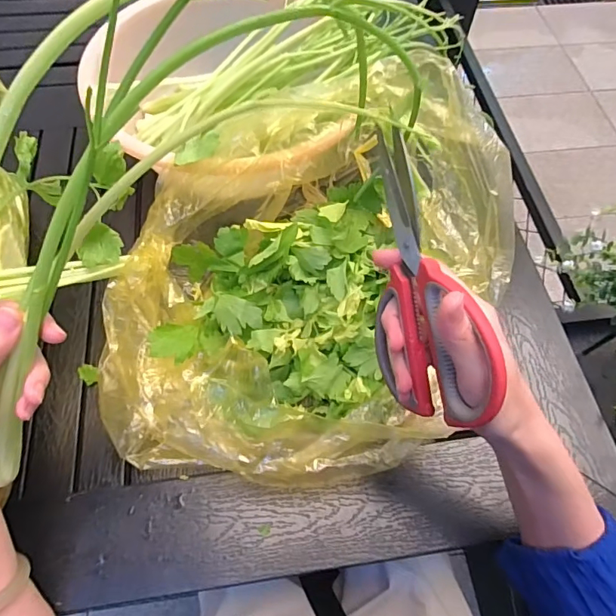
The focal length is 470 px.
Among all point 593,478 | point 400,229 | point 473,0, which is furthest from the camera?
point 473,0

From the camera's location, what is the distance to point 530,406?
271mm

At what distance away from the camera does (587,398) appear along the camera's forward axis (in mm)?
455

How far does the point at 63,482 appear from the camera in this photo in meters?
0.405

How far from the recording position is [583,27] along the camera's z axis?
200.4cm

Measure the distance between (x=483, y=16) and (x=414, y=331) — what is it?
7.618ft

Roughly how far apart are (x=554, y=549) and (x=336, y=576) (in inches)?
16.14

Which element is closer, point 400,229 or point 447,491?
point 400,229

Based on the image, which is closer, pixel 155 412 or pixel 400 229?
pixel 400 229

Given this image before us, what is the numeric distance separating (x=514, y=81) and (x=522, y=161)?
1.224 m

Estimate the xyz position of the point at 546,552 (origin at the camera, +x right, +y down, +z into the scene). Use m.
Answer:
(0.162, 0.166, 0.315)

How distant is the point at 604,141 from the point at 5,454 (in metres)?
1.942

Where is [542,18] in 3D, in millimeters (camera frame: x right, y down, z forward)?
(1031, -1273, 2046)

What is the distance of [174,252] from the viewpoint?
18.10 inches

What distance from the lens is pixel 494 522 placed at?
1.309 ft

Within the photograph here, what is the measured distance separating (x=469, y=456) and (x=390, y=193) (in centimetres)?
26.8

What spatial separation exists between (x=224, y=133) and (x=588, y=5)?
2.405m

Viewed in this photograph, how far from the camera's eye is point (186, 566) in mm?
380

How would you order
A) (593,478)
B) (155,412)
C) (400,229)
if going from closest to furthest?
(400,229)
(155,412)
(593,478)

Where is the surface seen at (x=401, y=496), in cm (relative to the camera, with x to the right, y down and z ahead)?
(8.2, 16.5, 40.8)

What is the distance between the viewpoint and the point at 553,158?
5.452 feet

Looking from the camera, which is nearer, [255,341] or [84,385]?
[255,341]

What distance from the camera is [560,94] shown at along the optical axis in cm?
171.7
